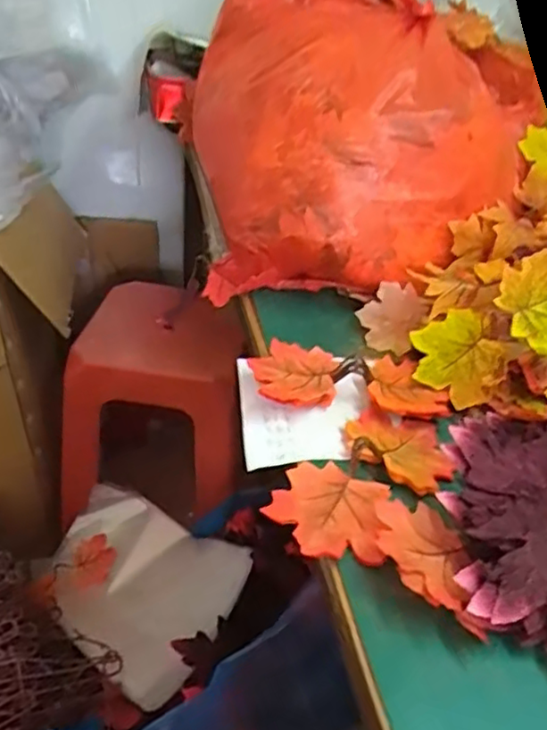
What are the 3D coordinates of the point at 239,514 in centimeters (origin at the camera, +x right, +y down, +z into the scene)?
(-5.5, 24.7, 109.0)

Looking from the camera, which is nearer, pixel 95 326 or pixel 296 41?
pixel 296 41

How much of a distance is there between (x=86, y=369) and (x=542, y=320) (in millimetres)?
739

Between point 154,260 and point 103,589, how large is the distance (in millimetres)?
724

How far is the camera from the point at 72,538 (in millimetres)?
1137

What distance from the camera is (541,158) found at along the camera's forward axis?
808 mm

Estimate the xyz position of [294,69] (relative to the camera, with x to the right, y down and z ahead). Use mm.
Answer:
(22, -309, 685)

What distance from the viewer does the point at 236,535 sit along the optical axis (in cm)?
107.0

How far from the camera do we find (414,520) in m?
0.47

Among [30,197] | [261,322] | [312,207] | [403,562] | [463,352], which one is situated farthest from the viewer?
[30,197]

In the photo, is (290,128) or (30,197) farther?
(30,197)

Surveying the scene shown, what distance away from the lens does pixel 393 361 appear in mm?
633

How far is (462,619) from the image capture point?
39.6cm

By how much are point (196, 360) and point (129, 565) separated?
1.188 ft

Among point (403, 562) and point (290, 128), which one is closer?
point (403, 562)

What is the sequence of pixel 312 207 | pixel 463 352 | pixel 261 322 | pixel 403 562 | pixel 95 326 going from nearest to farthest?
pixel 403 562
pixel 463 352
pixel 312 207
pixel 261 322
pixel 95 326

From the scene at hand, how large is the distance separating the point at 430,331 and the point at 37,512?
92.1 cm

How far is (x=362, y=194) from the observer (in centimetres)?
65.5

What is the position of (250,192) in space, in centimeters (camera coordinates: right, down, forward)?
(-2.4, -18.3, 69.6)

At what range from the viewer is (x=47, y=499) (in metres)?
1.25

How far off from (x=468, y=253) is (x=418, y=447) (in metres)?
0.28

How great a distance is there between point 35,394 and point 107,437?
0.659 feet

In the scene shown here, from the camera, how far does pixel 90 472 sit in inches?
44.95
